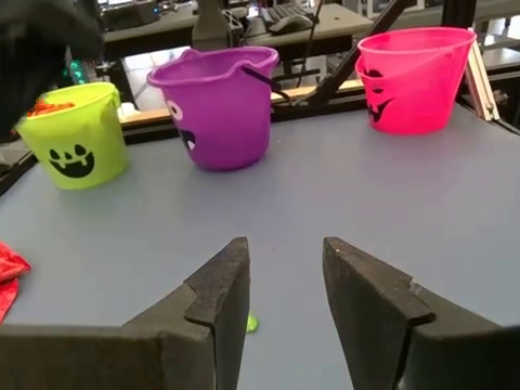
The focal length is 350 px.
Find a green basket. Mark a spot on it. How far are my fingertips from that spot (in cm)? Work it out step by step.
Where the fingertips would meet: at (287, 259), depth ≈ 11.0 cm
Green basket: at (74, 146), depth ≈ 46.1 cm
Ahead = object depth - fingertip depth = 46.1 - 11.0 = 35.1 cm
Right of the fingertips ≈ -24.8 cm
Down from the fingertips ≈ -8.7 cm
Total distance = √(ahead² + right² + down²) = √(35.1² + (-24.8)² + (-8.7)²) = 43.8 cm
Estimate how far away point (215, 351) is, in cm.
6.1
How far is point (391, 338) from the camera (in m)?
0.064
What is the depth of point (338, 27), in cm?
90.2
